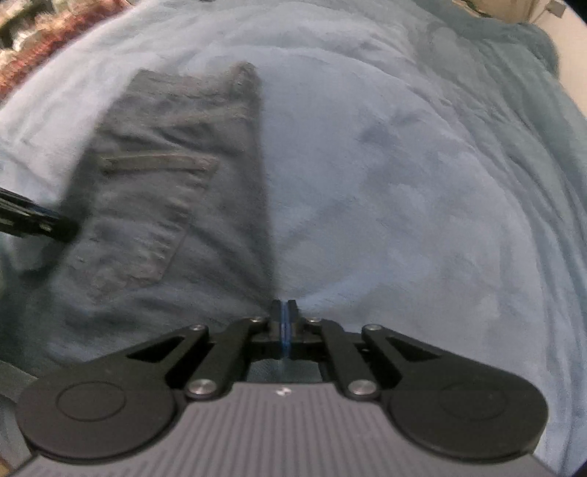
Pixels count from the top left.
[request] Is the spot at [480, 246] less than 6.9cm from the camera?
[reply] no
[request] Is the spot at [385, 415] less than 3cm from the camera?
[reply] no
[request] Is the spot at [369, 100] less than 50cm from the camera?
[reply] yes
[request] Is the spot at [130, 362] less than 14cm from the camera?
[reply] yes
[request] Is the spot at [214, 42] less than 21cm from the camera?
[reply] no
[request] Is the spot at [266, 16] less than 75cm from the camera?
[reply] yes
